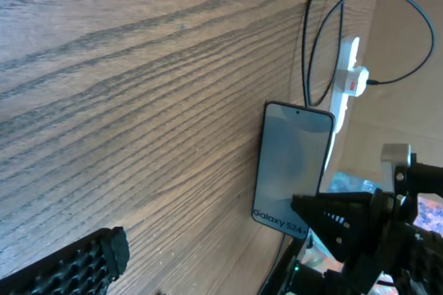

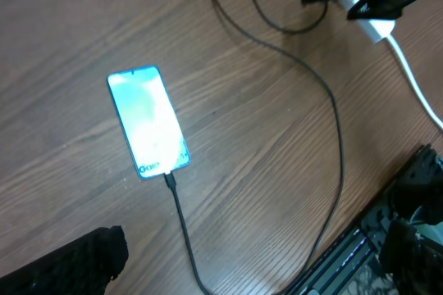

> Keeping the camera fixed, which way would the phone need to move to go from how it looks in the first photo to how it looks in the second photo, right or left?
Left
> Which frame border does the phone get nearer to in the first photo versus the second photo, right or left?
Right
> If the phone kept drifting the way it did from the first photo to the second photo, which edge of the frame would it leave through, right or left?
Left
